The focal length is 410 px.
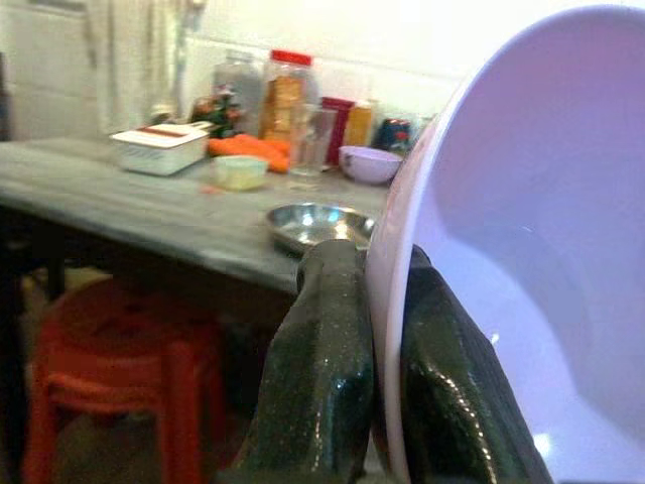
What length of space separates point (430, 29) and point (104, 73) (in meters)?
0.859

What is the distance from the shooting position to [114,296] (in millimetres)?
828

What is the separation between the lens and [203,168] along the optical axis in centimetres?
77.1

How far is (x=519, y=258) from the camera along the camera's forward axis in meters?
0.135

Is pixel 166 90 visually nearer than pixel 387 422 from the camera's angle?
No

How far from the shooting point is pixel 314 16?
3.229 ft

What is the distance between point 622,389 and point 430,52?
94.0 cm

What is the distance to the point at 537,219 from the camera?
0.133 metres

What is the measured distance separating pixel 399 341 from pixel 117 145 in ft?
2.382

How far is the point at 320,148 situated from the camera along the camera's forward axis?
71.6 centimetres

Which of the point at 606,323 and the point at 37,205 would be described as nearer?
the point at 606,323

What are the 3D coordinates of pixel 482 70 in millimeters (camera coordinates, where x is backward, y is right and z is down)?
(-65, 25, -27)

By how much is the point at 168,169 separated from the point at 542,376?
25.97 inches

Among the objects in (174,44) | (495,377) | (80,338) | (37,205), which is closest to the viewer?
(495,377)

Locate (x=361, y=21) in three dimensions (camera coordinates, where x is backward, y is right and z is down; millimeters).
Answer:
(-957, 90, -504)

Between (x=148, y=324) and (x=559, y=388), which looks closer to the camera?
(x=559, y=388)

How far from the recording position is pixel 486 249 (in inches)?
5.10

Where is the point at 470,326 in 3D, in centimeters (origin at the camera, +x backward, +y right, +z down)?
(-6.2, 2.2, 1.4)

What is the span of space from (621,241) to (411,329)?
0.113 metres

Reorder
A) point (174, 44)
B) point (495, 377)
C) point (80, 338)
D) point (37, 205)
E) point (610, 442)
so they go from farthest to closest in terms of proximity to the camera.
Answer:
point (174, 44), point (80, 338), point (37, 205), point (610, 442), point (495, 377)

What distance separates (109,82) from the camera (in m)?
1.115

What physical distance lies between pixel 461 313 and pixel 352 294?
0.057 ft

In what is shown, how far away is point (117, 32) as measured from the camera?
1.072 metres
